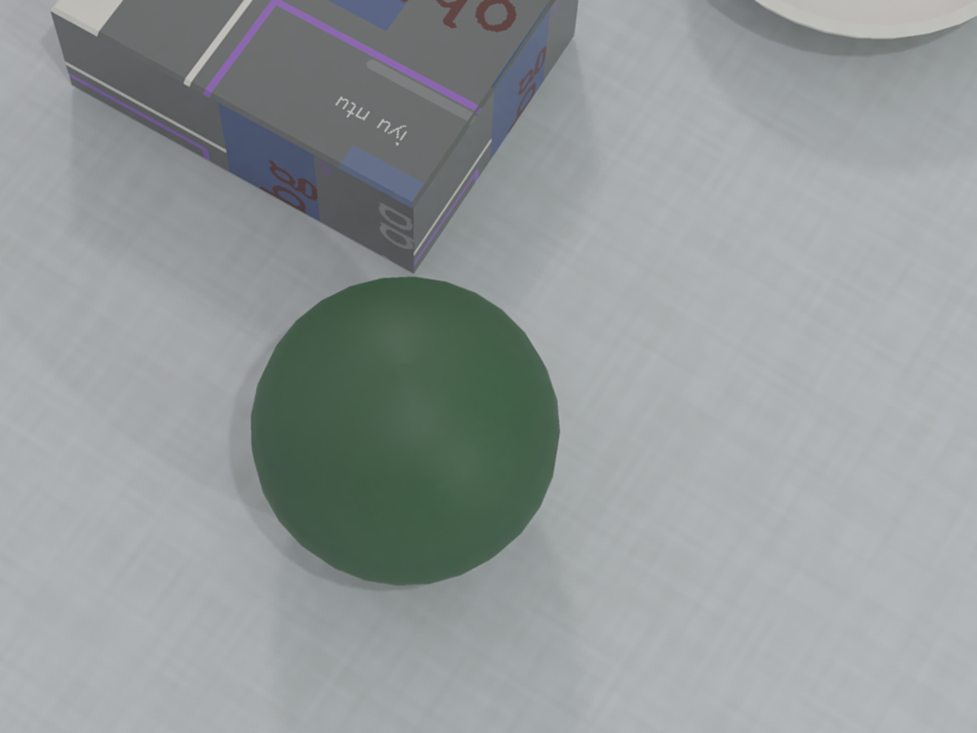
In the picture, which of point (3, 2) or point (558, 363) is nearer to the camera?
point (558, 363)

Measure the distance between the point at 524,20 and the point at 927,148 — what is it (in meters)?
0.092

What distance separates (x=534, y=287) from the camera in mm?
448

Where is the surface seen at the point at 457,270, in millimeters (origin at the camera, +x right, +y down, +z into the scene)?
(-6, -20, 449)

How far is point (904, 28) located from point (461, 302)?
4.85 inches

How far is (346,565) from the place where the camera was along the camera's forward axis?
1.292ft

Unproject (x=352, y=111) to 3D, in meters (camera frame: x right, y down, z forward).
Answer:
(-0.026, -0.050, 0.428)

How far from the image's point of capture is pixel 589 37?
0.471 m

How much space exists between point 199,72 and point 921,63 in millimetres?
155

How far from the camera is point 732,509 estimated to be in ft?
1.413

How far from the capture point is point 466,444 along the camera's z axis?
0.379 m

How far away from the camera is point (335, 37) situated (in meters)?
0.434

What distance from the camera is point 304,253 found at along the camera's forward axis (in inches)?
17.70

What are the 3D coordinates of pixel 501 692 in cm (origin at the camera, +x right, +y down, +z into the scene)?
(0.2, 6.2, 41.5)

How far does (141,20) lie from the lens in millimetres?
434

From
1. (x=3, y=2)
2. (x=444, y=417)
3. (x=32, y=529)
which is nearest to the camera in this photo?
(x=444, y=417)

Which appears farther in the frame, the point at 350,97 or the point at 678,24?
the point at 678,24

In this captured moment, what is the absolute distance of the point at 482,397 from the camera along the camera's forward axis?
381 mm

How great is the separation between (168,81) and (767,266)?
0.127m

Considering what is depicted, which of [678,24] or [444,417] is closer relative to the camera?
[444,417]

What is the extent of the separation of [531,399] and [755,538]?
66 mm

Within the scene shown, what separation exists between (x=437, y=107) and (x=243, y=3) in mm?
45

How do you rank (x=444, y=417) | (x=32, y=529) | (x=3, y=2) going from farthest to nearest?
(x=3, y=2)
(x=32, y=529)
(x=444, y=417)
